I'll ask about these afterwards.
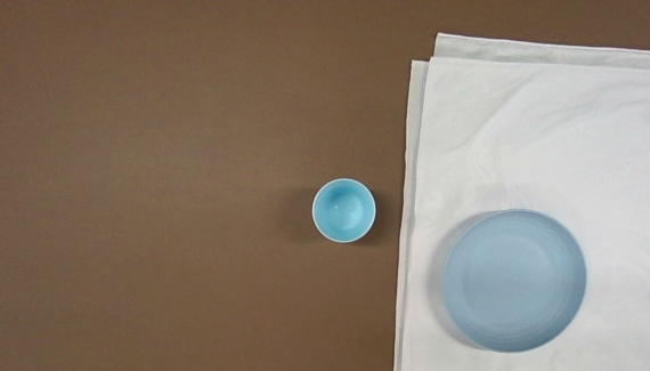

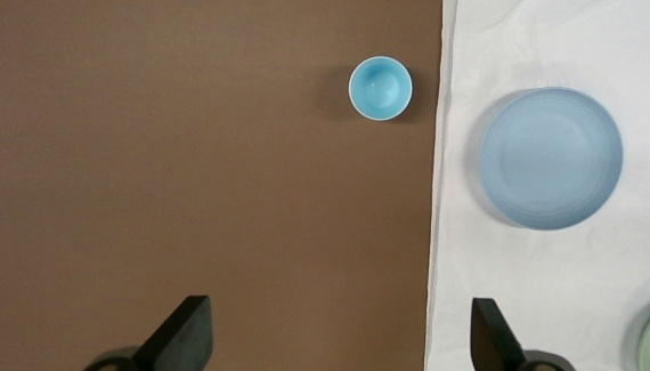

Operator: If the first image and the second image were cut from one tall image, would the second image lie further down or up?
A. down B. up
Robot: A. down
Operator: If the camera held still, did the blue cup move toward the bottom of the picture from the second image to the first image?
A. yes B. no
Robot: A. yes
